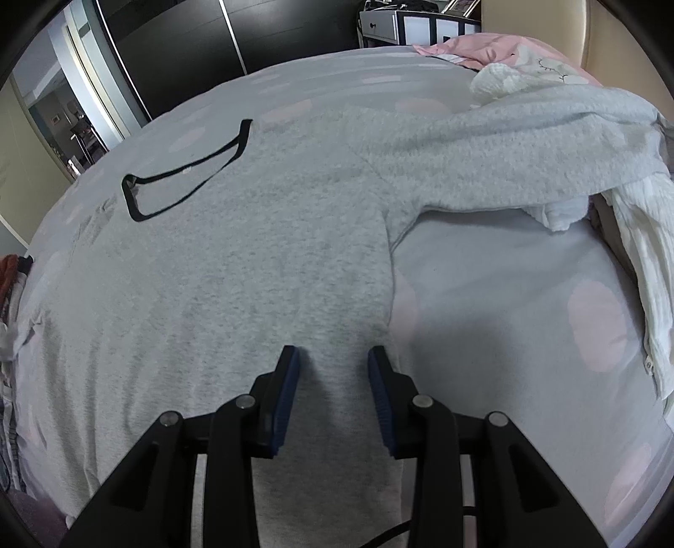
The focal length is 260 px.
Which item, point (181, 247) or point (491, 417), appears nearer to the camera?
point (491, 417)

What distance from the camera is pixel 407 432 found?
0.070 meters

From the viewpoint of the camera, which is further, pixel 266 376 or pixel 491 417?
pixel 266 376

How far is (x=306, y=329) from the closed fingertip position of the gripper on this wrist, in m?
0.026

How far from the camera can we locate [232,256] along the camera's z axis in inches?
7.15

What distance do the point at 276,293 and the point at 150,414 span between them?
0.419 feet

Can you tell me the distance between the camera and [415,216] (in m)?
0.168

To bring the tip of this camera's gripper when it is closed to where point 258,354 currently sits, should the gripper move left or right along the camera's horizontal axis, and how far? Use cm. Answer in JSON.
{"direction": "left", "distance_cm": 4.8}

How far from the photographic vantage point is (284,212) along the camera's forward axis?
0.192m

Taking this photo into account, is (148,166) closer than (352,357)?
No

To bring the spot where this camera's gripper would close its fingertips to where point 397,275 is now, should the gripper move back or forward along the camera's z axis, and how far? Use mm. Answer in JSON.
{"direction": "forward", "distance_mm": 30}

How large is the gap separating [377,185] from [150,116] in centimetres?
180.0

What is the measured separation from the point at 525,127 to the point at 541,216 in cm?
6.9

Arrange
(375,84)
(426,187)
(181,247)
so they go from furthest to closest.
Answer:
(375,84) > (181,247) > (426,187)

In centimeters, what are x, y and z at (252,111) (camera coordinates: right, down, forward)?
(-14.4, -29.0, 34.9)

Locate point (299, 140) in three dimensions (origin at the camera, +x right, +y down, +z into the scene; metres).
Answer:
(-0.038, -0.144, 0.231)

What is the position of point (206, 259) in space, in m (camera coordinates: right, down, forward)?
(-0.102, -0.018, 0.183)

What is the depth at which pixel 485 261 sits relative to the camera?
15.3 centimetres

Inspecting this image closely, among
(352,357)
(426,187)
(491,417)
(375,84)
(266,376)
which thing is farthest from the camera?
(375,84)

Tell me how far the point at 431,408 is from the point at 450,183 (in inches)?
5.77

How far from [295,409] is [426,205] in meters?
0.150

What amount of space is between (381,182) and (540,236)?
13.5 centimetres

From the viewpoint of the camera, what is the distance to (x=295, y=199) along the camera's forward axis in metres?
0.194

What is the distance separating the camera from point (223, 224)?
0.643 ft

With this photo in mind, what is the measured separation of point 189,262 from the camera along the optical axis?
0.184 m

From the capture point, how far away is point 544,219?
14.8cm

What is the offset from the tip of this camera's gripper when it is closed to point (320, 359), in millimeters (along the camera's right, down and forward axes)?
(-10, 5, 4)
